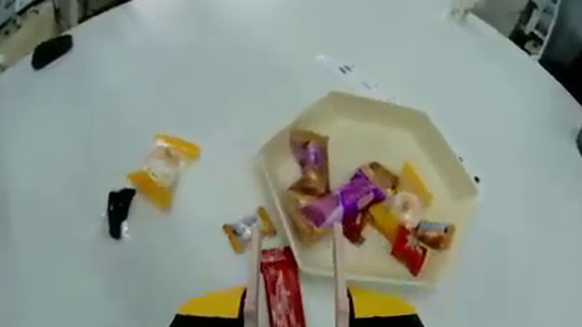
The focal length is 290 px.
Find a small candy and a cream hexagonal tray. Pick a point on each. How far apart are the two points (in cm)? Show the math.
Small candy: at (241, 233), depth: about 23.0 cm
Cream hexagonal tray: at (366, 131), depth: about 31.5 cm
Offset across the image: about 15.5 cm
Depth offset = 31.5 - 23.0 = 8.5 cm
Straight-line distance = sqrt(offset across the image^2 + depth offset^2) = sqrt(15.5^2 + 8.5^2) = 17.7 cm
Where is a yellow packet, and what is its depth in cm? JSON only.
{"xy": [172, 153], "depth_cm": 26.6}
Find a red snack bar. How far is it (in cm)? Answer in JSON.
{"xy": [280, 270], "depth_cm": 21.2}
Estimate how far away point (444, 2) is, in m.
0.658
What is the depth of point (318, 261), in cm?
22.5
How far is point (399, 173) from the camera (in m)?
0.286
